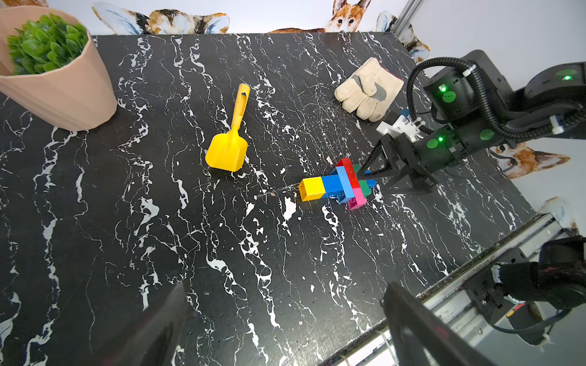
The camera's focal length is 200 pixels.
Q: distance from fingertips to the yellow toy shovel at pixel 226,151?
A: The gap is 314 mm.
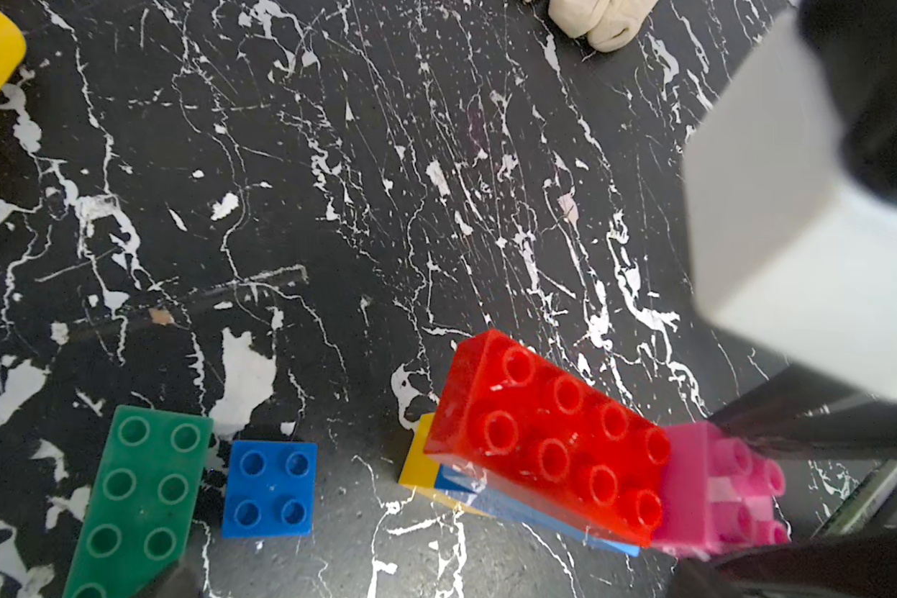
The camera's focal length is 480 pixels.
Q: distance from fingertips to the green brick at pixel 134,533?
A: The gap is 118 mm.
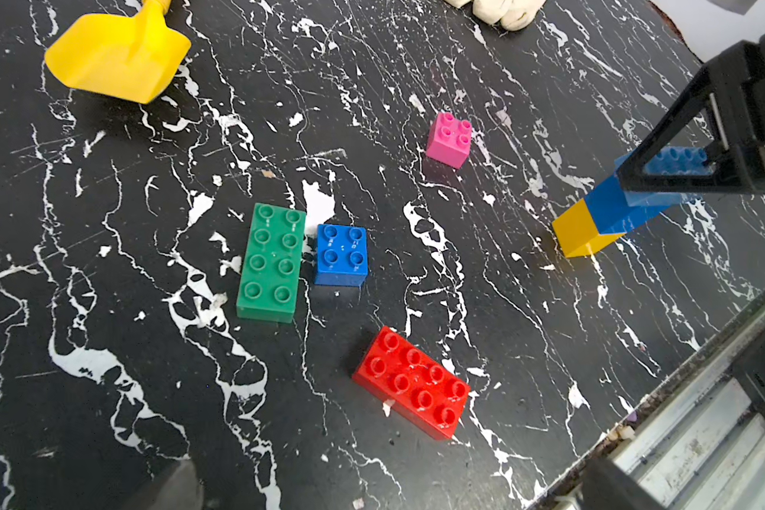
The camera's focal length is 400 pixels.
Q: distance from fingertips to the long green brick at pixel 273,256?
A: The gap is 161 mm.
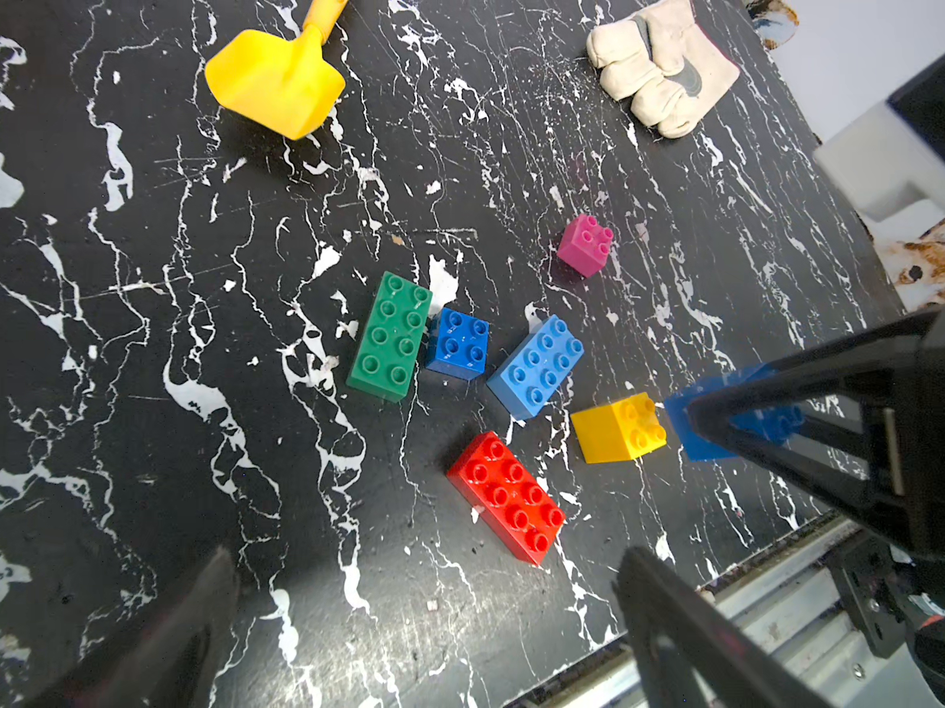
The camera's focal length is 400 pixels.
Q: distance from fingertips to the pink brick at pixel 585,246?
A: The gap is 259 mm.
